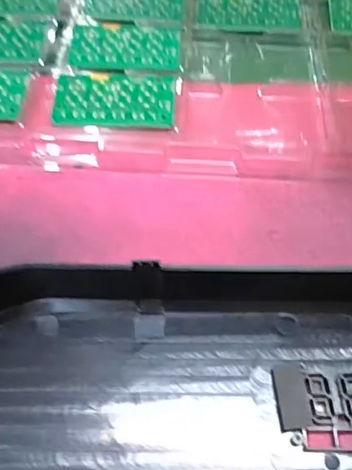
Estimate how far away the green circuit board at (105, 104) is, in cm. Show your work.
Edges: (55, 99), (174, 102)
True span ≈ 9.3 cm
Apparent span = √((174 - 55)² + (102 - 99)²) = 119 px
Focal length ≈ 480 px
Distance = focal length · true span / apparent span = 480 · 9.3 / 119 = 37.5 cm
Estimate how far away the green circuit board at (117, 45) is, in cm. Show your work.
Edges: (70, 46), (179, 48)
True span ≈ 9.3 cm
Apparent span = √((179 - 70)² + (48 - 46)²) = 109 px
Distance = focal length · true span / apparent span = 480 · 9.3 / 109 = 41.0 cm
